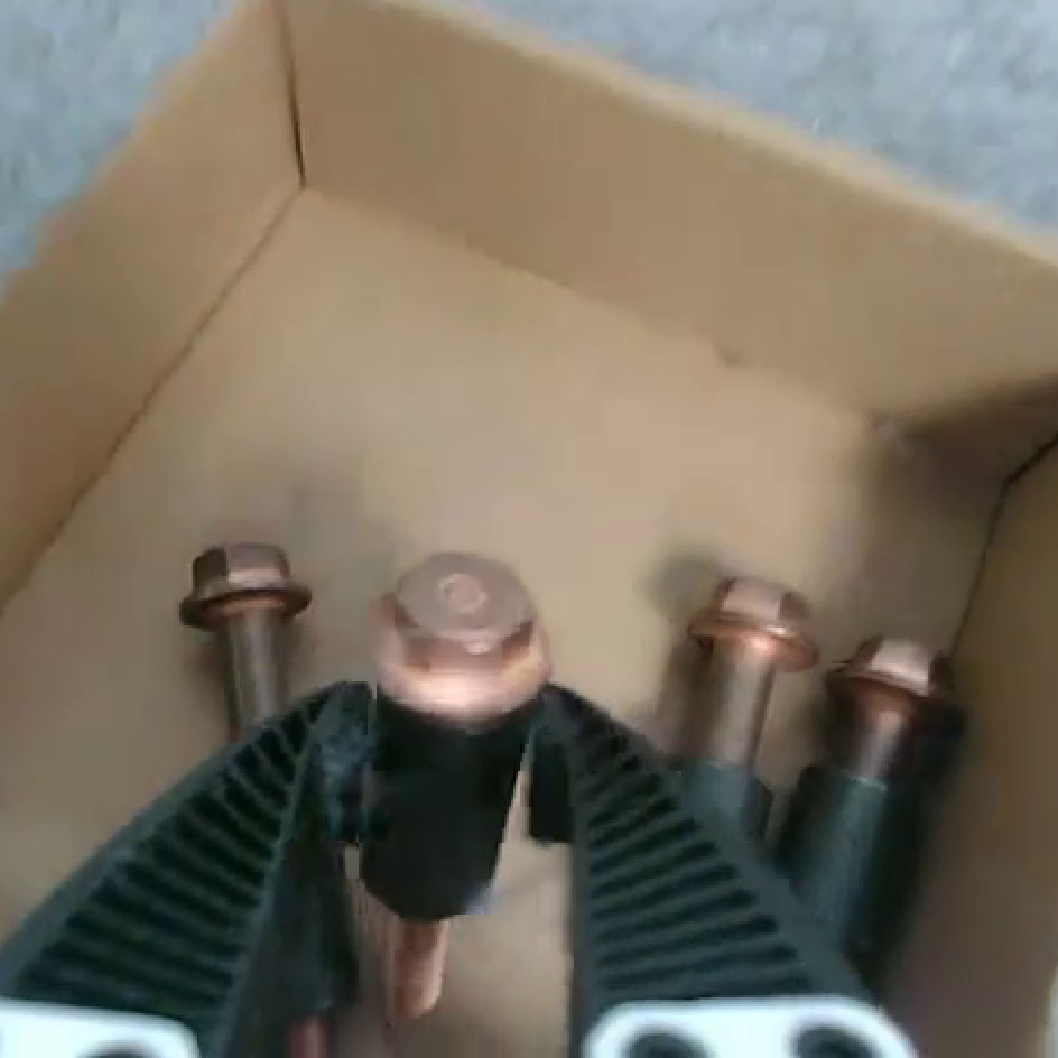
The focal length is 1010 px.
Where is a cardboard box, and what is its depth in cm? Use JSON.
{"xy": [418, 279], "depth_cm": 19.8}
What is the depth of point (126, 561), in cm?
17.4
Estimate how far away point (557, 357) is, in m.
0.193
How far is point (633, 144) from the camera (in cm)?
16.1
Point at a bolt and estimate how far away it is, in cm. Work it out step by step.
Location: (752, 630)
Edge pixels: (750, 767), (754, 579)
Apparent size = sqrt((754 - 750)^2 + (767 - 579)^2) = 188 px
Real size ≈ 2.9 cm
Distance from the camera = focal length * real size / apparent size = 1010 * 2.9 / 188 = 15.6 cm
